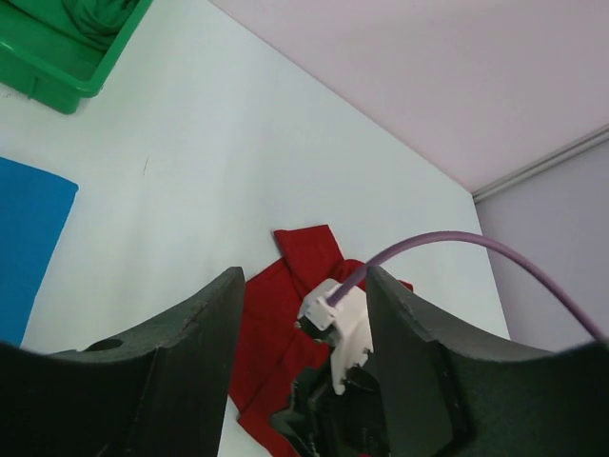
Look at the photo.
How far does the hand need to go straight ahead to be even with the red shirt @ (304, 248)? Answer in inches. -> 9.3 in from the fingertips.
